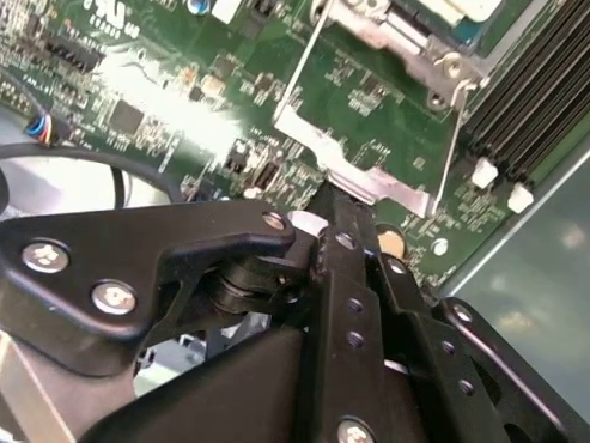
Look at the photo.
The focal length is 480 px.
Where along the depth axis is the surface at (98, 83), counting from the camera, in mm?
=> 186
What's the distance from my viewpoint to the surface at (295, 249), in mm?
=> 121
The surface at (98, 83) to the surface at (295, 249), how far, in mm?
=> 116
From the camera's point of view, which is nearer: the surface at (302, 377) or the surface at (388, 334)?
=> surface at (302, 377)
